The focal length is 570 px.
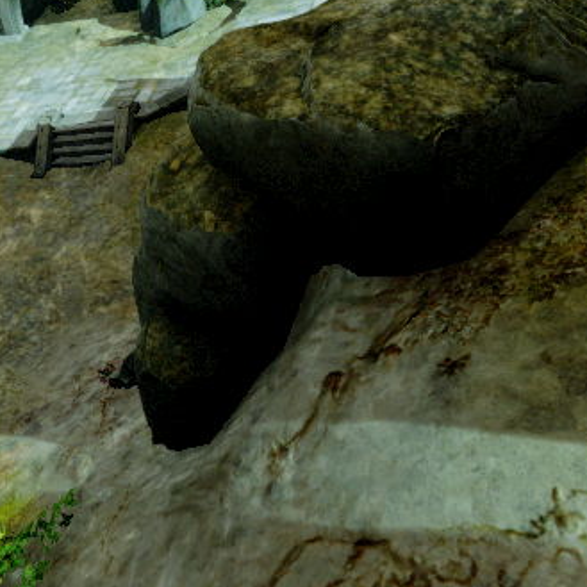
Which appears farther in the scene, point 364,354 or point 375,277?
point 375,277

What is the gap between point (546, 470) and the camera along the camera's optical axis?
10.8ft

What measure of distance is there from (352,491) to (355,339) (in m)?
1.19

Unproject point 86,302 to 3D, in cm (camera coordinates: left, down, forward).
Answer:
(536, 23, 1402)

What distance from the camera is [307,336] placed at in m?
4.95

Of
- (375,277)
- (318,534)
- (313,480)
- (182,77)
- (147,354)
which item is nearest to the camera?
(318,534)

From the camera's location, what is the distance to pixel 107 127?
17708mm

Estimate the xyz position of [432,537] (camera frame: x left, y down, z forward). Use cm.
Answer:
(-74, 135, 333)

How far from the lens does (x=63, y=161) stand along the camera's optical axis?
17958 mm

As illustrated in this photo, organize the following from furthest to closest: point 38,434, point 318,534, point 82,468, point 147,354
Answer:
point 38,434 > point 82,468 > point 147,354 > point 318,534

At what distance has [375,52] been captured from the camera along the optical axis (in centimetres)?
418

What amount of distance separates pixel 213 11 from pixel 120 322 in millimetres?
14838

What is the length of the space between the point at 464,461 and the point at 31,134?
61.7ft

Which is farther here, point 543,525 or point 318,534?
point 318,534

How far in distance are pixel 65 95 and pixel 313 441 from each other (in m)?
19.7

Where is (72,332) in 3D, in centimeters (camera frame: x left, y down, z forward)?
(542, 96, 1321)

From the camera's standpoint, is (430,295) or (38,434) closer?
(430,295)

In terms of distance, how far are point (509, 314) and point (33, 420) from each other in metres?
9.38

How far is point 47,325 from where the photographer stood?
13689 millimetres

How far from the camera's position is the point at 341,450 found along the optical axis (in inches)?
160

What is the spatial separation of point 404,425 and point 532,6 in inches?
117

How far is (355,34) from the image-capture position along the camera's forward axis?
441 cm

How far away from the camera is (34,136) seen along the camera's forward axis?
1807cm
